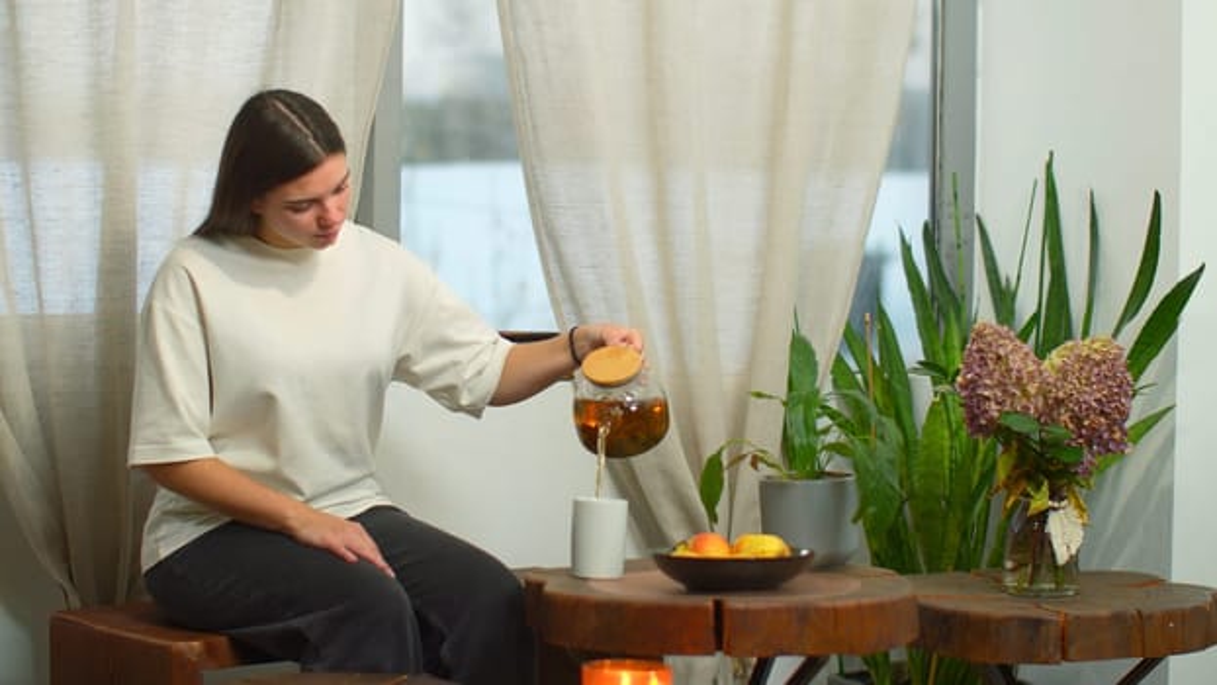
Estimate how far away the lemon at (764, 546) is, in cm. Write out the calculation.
Opposite edges: (730, 547), (790, 547)
True size: about 9.0 cm
Apparent size = 790 - 730 = 60 px
Focal length: about 1730 px
Distance = focal length * true size / apparent size = 1730 * 9.0 / 60 = 259.5 cm
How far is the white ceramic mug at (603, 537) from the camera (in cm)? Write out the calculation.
Opposite edges: (599, 496), (599, 579)
True size: about 12.8 cm
Apparent size = 579 - 496 = 83 px
Distance = focal length * true size / apparent size = 1730 * 12.8 / 83 = 266.8 cm
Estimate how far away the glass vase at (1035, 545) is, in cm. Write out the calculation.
Opposite edges: (1023, 504), (1023, 596)
True size: about 14.9 cm
Apparent size = 596 - 504 = 92 px
Distance = focal length * true size / apparent size = 1730 * 14.9 / 92 = 280.2 cm
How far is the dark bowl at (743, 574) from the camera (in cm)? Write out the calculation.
Opposite edges: (654, 562), (813, 559)
True size: about 23.4 cm
Apparent size = sqrt((813 - 654)^2 + (562 - 559)^2) = 159 px
Distance = focal length * true size / apparent size = 1730 * 23.4 / 159 = 254.6 cm
